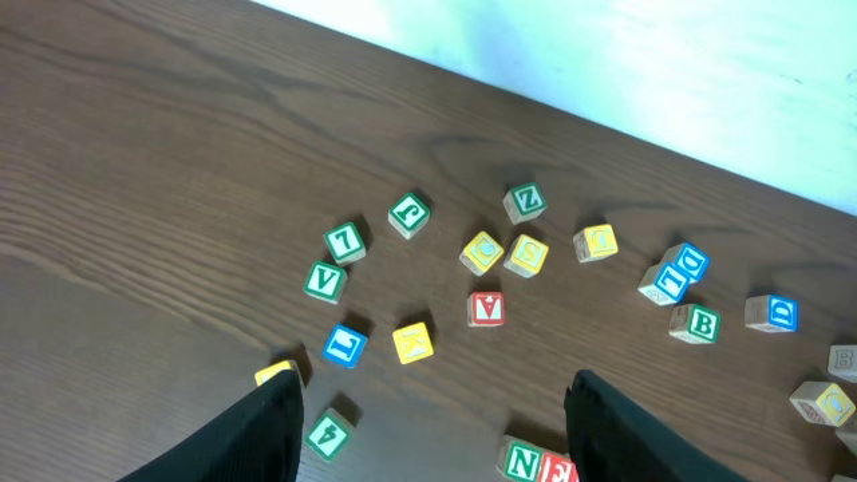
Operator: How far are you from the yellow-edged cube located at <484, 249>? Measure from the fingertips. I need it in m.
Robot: 0.326 metres
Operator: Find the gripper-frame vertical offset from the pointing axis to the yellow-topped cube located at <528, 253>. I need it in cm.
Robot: 12.3 centimetres down
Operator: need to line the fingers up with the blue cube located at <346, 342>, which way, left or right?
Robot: Left
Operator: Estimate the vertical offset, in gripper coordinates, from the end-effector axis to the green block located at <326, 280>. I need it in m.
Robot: 0.135 metres down
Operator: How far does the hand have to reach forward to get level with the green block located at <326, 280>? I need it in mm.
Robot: 269 millimetres
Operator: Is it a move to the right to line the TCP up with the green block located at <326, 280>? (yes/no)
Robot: No
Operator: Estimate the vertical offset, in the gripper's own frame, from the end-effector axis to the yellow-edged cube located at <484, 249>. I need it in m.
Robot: 0.119 metres down
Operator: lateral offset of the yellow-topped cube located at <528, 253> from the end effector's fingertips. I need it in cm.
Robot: 9.3 centimetres right
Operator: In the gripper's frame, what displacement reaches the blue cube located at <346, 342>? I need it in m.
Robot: 0.075 metres left, 0.177 metres down, 0.235 metres forward
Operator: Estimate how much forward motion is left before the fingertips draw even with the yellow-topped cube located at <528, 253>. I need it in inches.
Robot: 11.8 inches
